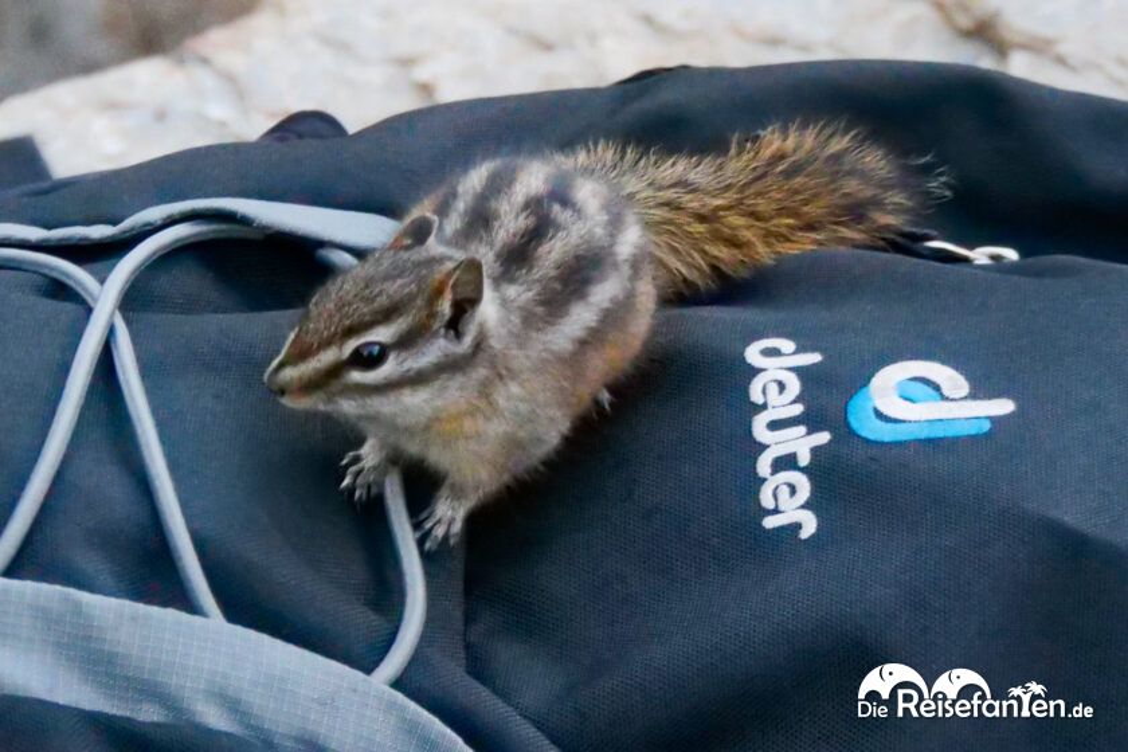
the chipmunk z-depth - 450 millimeters
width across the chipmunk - 58 millimeters
